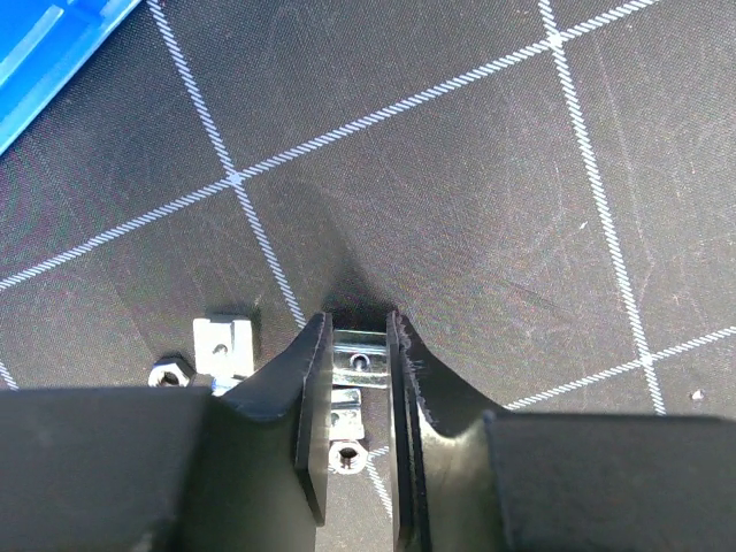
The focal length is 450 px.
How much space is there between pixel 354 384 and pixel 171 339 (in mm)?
66

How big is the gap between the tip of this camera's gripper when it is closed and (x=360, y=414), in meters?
0.033

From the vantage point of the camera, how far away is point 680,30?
0.422 ft

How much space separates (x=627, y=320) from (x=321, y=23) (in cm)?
13.6

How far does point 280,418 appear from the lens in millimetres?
70

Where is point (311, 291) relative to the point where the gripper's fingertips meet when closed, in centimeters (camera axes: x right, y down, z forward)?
(-1.7, -1.3, 0.2)

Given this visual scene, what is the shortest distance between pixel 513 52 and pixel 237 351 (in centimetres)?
12.7

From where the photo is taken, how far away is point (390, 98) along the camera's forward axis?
0.136m

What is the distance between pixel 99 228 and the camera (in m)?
0.148

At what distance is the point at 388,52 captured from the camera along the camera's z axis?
13.3 cm

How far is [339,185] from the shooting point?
142mm

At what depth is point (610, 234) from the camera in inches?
5.64

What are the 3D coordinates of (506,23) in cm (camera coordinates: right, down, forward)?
(4.0, -7.3, 13.0)

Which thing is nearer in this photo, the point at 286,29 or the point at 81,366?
the point at 286,29

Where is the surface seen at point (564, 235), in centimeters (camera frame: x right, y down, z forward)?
(6.2, -1.3, 14.4)

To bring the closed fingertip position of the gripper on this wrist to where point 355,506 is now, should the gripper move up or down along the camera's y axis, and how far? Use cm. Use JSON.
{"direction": "down", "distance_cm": 7.0}

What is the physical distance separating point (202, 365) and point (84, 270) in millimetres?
52

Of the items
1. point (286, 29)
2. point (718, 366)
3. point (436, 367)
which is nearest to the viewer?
point (436, 367)

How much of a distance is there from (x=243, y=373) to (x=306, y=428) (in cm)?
6.4

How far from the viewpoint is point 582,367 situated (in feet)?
0.507

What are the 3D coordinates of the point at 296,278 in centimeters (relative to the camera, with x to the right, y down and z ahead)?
(-2.4, 0.1, 15.0)

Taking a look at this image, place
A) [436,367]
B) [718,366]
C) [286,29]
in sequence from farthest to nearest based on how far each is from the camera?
[718,366] > [286,29] > [436,367]

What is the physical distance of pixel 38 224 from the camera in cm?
14.8

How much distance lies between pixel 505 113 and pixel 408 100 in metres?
0.029

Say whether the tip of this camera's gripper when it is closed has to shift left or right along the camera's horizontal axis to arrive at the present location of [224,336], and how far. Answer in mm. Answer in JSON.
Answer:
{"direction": "left", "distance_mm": 45}

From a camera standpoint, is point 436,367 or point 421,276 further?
point 421,276
